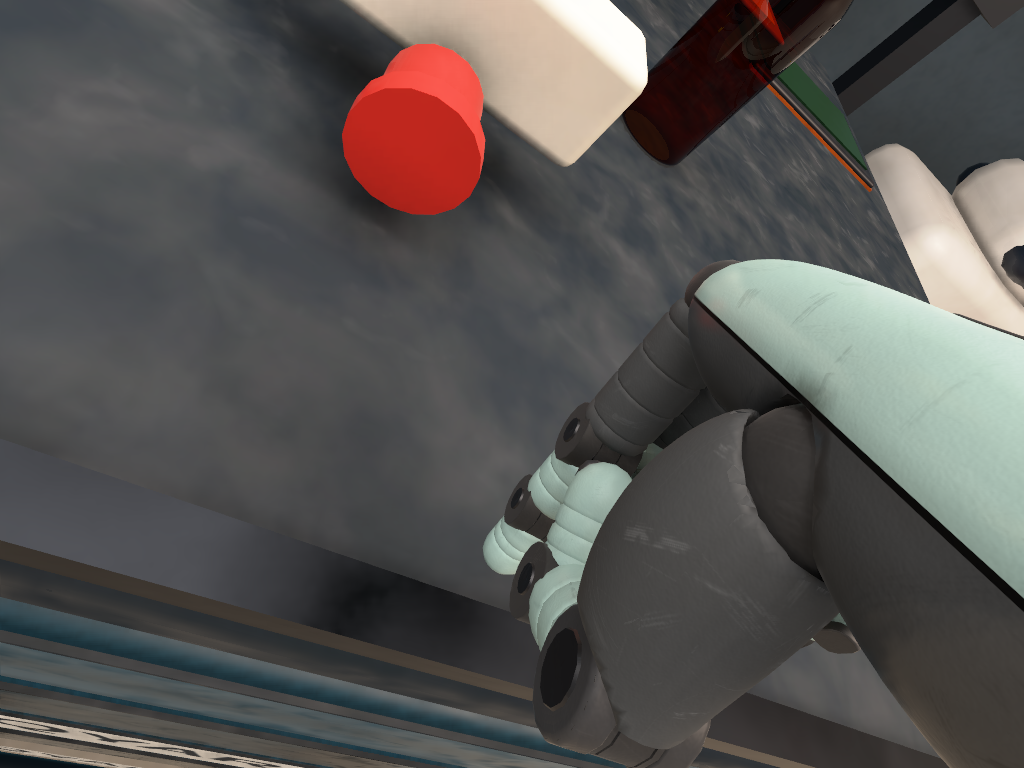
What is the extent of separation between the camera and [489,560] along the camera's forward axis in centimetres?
16.3

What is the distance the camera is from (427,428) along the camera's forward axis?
0.225 meters

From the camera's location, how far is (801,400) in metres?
0.074

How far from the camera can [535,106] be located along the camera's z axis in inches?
10.76

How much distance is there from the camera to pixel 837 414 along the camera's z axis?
0.220 ft

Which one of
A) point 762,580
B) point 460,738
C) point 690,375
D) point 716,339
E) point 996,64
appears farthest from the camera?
point 996,64

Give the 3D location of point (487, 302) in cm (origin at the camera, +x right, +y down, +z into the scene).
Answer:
(-1.1, -3.7, 27.8)

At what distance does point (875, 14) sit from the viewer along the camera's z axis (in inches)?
127.74

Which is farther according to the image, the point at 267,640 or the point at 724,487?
the point at 267,640

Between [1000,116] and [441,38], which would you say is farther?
[1000,116]

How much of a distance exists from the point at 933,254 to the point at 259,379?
2.881 m

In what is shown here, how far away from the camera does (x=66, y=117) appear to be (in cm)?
19.4

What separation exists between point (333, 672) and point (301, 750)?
275 mm

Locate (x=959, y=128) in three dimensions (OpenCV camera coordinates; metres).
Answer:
(2.699, -1.541, 3.672)

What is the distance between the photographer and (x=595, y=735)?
0.087m

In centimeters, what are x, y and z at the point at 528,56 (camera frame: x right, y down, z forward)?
(0.7, -13.8, 25.7)

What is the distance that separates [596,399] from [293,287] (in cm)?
12.9

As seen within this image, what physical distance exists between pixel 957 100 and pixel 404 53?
14.753ft

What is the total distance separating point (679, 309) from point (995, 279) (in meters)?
3.184

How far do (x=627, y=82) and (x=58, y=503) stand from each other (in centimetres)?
25.0

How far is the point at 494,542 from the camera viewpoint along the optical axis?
162 millimetres

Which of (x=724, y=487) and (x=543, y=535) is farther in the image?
(x=543, y=535)

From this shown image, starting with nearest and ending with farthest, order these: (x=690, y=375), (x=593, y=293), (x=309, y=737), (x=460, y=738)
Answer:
(x=690, y=375) < (x=460, y=738) < (x=593, y=293) < (x=309, y=737)
